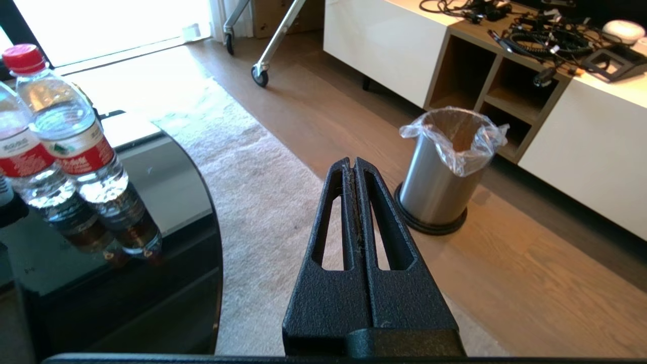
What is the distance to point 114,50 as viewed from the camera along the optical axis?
5.651ft

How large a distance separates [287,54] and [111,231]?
1.559 m

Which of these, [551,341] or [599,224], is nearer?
[551,341]

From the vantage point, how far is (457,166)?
72.4cm

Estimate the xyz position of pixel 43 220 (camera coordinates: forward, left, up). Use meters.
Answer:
(0.427, 0.362, -0.040)

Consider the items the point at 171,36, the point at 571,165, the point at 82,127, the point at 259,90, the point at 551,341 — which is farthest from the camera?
the point at 171,36

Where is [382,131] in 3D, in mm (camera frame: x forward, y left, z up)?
(1346, -242, 235)

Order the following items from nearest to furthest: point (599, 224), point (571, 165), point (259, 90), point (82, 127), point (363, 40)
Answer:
point (82, 127)
point (571, 165)
point (599, 224)
point (363, 40)
point (259, 90)

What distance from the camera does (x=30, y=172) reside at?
0.411 meters

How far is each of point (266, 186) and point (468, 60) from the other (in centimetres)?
84.7

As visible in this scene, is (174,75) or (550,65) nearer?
(550,65)

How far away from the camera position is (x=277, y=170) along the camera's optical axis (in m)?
1.157

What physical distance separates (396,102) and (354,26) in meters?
0.368

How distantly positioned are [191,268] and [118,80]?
1523mm

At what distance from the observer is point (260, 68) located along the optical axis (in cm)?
148.3

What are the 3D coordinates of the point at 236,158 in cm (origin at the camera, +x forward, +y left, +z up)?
(119.0, 30.9, 10.8)

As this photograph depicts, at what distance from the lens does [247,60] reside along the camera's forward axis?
1.713 metres

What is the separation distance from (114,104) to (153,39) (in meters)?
0.607

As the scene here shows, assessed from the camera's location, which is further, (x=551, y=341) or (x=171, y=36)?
(x=171, y=36)

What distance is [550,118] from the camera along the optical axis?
2.956 feet

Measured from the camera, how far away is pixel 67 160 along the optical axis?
15.94 inches

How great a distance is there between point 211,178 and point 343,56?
2.682 feet

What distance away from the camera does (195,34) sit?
186.7 centimetres
